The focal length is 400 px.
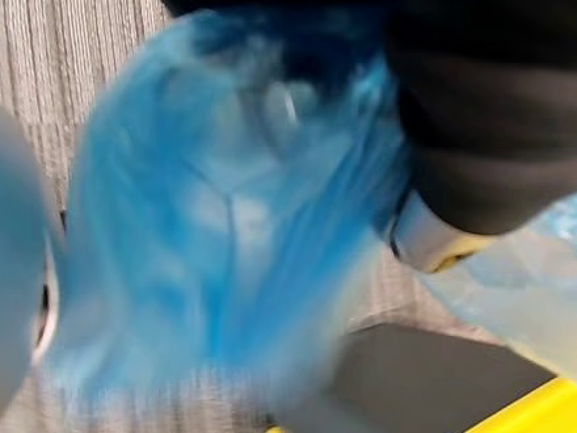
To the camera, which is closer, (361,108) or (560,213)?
(361,108)

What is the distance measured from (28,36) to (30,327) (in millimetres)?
597

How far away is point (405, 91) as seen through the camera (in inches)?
2.61

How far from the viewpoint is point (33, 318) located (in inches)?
3.71

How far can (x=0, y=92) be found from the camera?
1.802 ft

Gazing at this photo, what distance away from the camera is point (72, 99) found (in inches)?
22.51

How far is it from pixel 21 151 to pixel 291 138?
62 mm

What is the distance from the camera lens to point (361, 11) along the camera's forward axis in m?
0.07

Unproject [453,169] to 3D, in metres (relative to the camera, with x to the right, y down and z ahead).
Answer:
(0.029, -0.008, 0.065)

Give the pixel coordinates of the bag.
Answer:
(219, 225)

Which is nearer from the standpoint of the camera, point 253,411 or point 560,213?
point 560,213

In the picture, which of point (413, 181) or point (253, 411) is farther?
point (253, 411)

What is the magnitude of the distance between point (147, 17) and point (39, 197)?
59.6cm

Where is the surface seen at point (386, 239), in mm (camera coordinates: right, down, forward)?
(25, 6, 99)

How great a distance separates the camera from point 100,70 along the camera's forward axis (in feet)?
1.91

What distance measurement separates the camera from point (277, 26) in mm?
73

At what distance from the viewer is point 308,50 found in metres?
0.07

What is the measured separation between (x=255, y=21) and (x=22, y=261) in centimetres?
6.8
